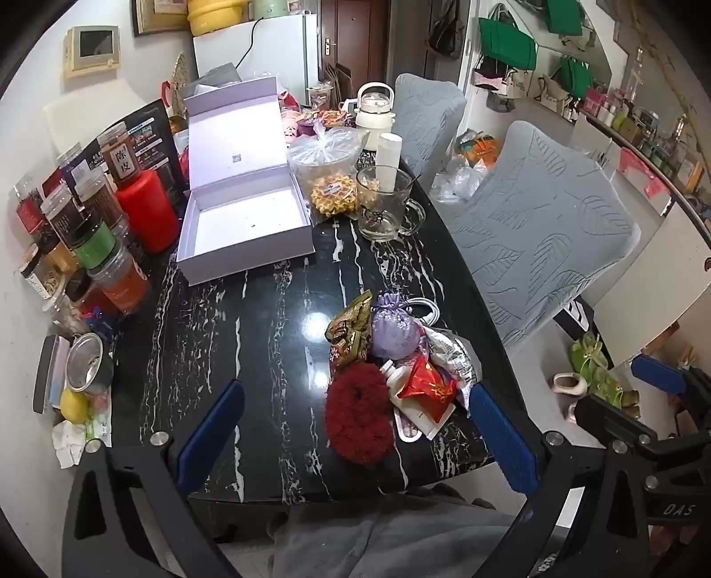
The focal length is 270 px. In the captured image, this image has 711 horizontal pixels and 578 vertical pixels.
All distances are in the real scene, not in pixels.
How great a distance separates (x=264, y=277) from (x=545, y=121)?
233.6 cm

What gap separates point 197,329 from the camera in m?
0.354

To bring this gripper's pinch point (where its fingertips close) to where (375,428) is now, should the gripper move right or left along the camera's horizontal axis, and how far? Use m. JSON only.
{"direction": "right", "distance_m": 0.021}

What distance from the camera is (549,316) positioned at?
0.473m

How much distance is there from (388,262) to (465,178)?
1619mm

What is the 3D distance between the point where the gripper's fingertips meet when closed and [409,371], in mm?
178

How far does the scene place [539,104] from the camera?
4.481 feet

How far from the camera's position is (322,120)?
1.896 ft

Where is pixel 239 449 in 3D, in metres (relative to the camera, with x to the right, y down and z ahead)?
(-0.134, 0.174, 0.265)

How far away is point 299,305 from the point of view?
383mm

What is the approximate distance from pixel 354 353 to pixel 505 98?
2.225 meters

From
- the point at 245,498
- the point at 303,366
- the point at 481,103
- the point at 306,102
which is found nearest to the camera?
the point at 245,498

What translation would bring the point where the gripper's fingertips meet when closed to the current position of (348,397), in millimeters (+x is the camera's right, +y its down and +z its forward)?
(-5, 62, 133)

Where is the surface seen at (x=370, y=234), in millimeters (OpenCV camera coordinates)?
(28, -111, 443)

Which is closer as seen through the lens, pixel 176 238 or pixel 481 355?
pixel 481 355

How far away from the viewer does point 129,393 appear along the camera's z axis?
28.4 centimetres

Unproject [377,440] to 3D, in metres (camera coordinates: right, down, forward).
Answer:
(0.023, 0.136, 0.242)

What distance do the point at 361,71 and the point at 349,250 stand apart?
3926mm

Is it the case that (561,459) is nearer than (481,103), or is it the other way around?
(561,459)

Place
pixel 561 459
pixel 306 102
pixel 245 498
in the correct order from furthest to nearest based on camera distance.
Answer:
pixel 306 102, pixel 245 498, pixel 561 459

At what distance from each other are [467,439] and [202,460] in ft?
0.993

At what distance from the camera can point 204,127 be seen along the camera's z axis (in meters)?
0.467

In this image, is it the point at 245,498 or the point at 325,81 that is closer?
the point at 245,498

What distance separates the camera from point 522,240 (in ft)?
1.729

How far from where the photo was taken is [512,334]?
537 millimetres

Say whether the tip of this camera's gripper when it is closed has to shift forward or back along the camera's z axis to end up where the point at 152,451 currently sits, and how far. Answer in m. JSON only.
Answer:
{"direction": "back", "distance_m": 0.075}

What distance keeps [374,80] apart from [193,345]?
419.1 centimetres
